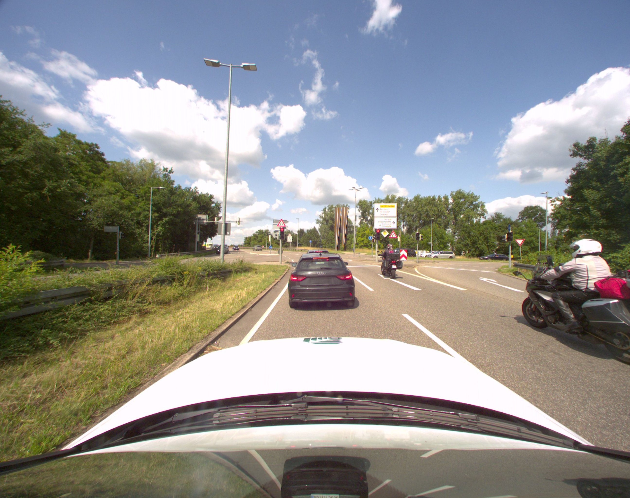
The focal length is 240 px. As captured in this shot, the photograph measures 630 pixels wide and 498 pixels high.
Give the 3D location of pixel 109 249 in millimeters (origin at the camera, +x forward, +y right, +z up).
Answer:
(24388, -21679, -235)

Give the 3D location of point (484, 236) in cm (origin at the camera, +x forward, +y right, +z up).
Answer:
(7413, 5175, 330)

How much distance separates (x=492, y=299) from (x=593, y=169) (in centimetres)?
2478

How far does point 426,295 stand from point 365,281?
3258 mm

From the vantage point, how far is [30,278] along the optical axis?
3.33m

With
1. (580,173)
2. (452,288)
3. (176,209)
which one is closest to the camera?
(452,288)

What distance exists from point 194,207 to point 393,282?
34081 millimetres

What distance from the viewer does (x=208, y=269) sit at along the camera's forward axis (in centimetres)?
878

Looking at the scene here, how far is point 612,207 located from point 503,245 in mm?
72319

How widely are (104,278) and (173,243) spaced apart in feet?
164

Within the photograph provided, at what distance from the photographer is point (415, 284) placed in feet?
31.9

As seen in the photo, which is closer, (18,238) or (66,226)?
(18,238)

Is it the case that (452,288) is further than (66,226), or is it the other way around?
(66,226)

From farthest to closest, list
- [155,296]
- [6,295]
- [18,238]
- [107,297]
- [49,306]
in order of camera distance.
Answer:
1. [18,238]
2. [155,296]
3. [107,297]
4. [49,306]
5. [6,295]

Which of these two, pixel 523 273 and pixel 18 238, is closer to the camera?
pixel 523 273

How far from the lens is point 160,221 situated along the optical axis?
30730mm

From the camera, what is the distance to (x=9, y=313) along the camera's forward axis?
295cm

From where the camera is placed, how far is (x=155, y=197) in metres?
29.2

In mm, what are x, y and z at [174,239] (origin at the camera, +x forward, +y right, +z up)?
(42834, -26261, 1503)

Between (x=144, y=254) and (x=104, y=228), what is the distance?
422 inches

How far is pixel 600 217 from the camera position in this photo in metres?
17.6

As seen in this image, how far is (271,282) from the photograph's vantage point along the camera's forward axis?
9.90 metres

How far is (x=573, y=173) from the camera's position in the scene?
2160 cm
